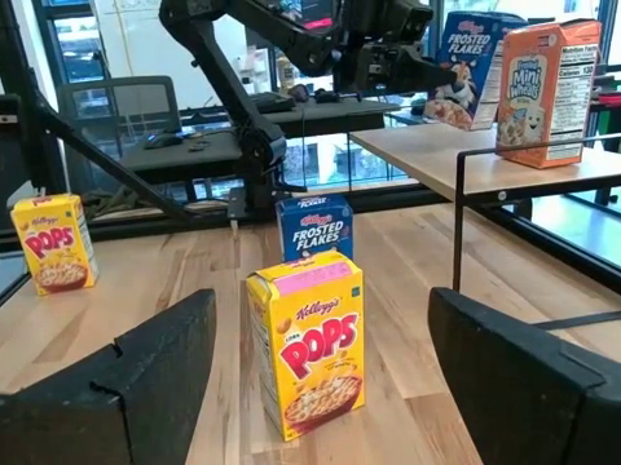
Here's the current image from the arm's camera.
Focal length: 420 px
**How far is the spot at x=478, y=421 from where the picture was taken in cm?**
Around 9 centimetres

**As seen in the photo, which lies farther from the camera: the spot at x=217, y=163 or the spot at x=291, y=91?**
The spot at x=291, y=91

**depth check: the spot at x=252, y=22 vs the spot at x=141, y=39, which is farther**
The spot at x=141, y=39

